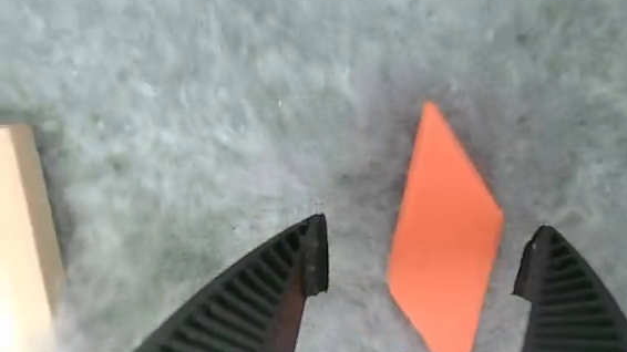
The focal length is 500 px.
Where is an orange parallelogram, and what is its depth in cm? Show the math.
Position in the image: (449, 228)
Edge pixels: (394, 233), (495, 256)
Apparent size = sqrt((495 - 394)^2 + (256 - 233)^2) = 104 px
Real size ≈ 2.7 cm
Depth = focal length * real size / apparent size = 500 * 2.7 / 104 = 13.0 cm
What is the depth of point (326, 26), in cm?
13.0
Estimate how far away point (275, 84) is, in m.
0.132
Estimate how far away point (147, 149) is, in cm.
13.3
